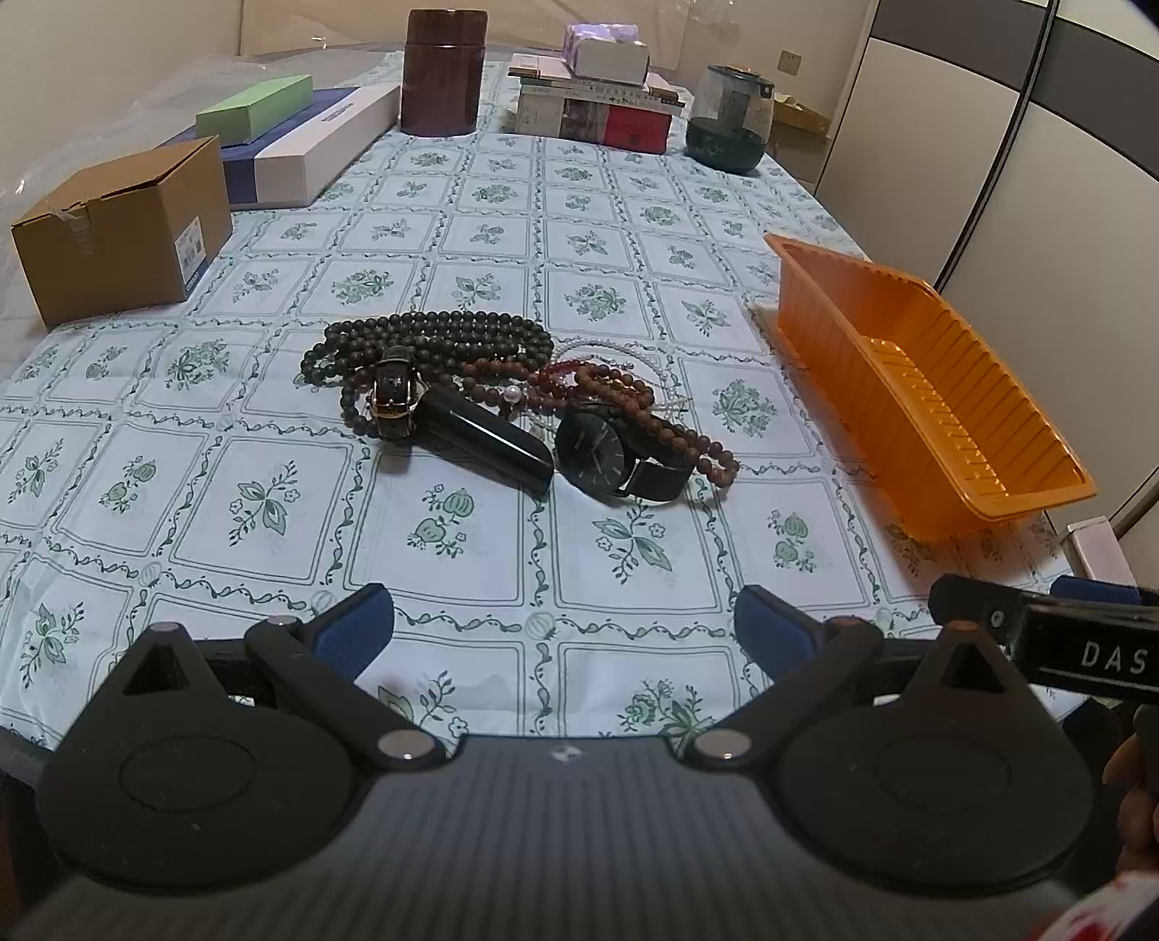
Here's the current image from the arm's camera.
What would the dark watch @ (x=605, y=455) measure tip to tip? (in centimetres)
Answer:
6.3
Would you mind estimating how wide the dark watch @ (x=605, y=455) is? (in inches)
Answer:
1.5
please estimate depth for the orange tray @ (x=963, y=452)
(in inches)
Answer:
13.3
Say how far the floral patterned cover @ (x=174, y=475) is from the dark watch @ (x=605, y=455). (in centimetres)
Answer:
21.5
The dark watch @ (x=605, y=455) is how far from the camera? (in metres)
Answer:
0.246
